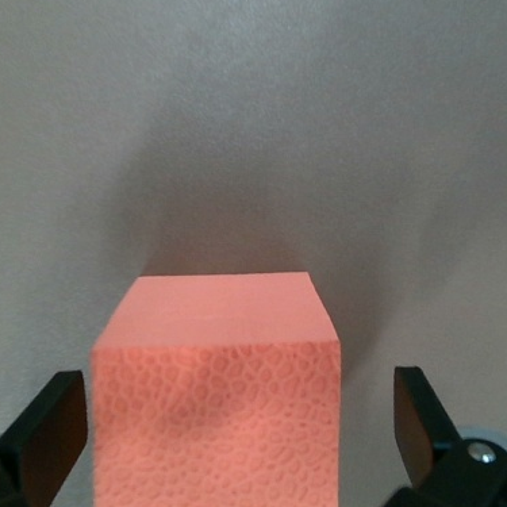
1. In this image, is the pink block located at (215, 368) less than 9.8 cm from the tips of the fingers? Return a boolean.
true
